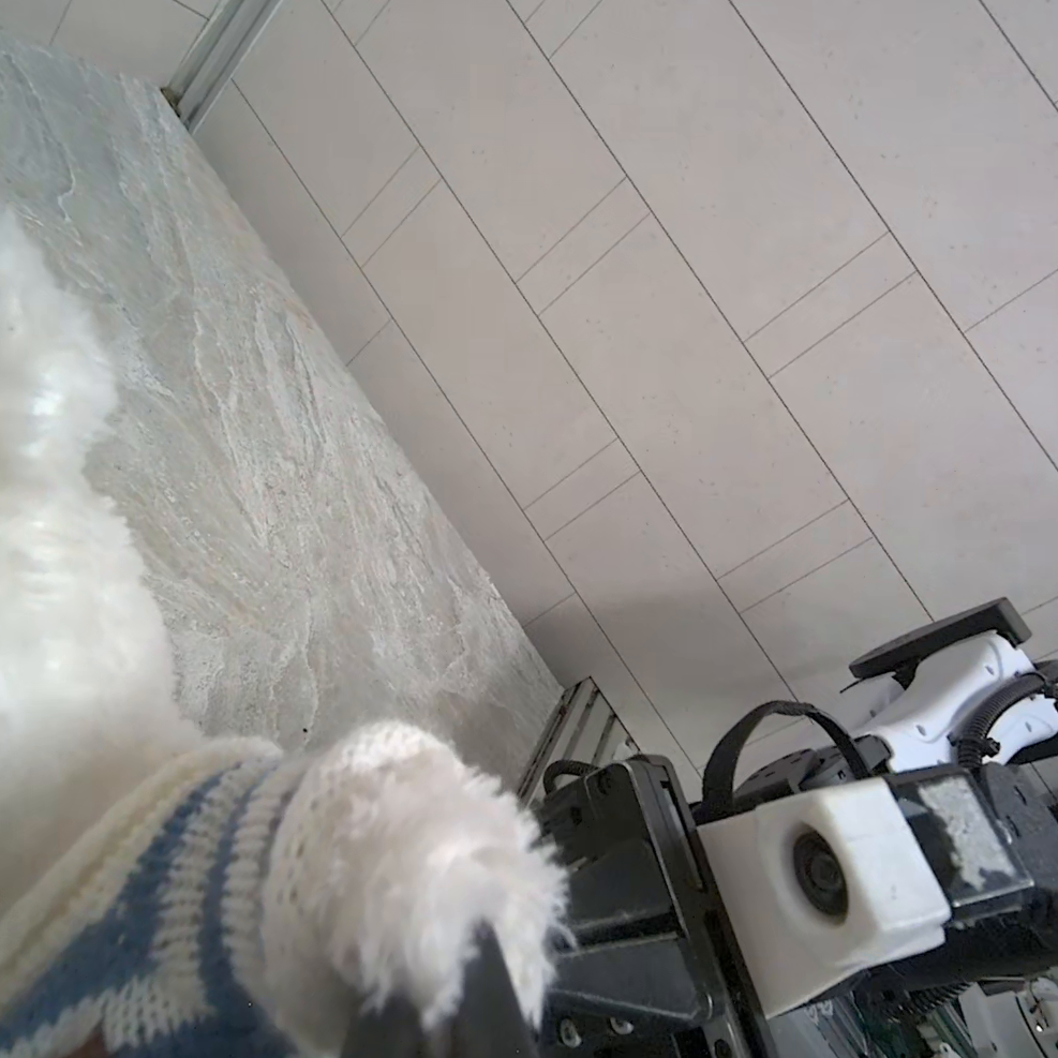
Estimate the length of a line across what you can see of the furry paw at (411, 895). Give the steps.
True size ≈ 3.9 cm
Edges: (401, 725), (419, 1009)
Size in pixels = √((419 - 401)² + (1009 - 725)²) = 285 px
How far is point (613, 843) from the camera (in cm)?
22.9
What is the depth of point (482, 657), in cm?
63.4
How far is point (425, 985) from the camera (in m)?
0.077
